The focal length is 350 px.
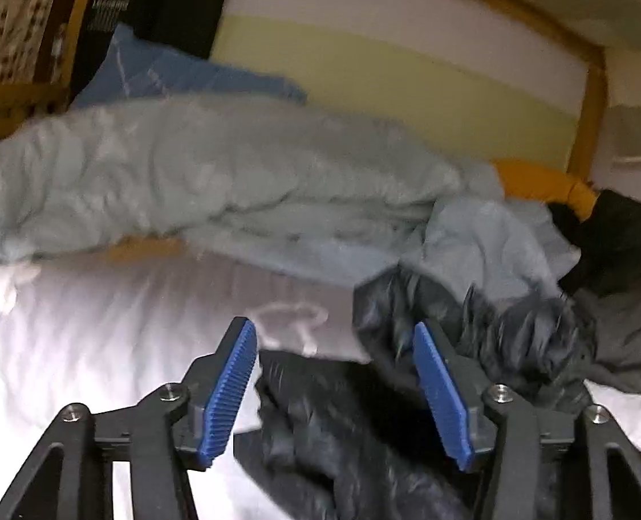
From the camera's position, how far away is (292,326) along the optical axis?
0.461 metres

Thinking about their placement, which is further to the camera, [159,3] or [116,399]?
[159,3]

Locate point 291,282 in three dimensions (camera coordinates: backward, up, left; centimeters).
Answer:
(-57.2, -3.6, 4.7)

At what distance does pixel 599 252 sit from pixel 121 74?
1373 mm

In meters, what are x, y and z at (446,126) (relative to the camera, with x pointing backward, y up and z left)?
(-1.067, 0.448, -0.424)

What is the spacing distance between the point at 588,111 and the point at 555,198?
50.3 cm

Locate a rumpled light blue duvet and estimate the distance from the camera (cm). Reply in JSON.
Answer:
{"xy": [190, 184], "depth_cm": 59.6}

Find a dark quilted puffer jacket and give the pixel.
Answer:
(362, 452)

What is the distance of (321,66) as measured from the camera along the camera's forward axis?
0.967 meters

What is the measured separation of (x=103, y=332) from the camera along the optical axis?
1.086 ft

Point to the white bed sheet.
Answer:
(48, 394)

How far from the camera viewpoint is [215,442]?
0.071 m

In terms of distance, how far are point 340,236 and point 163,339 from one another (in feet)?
1.364

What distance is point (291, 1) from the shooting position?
2.848 feet

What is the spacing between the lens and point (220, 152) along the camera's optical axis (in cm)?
63.2

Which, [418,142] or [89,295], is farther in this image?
[418,142]

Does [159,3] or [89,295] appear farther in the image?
[159,3]

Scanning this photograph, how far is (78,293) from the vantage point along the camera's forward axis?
0.376 meters

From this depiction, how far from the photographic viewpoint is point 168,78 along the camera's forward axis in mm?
828

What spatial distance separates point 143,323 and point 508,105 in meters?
1.282
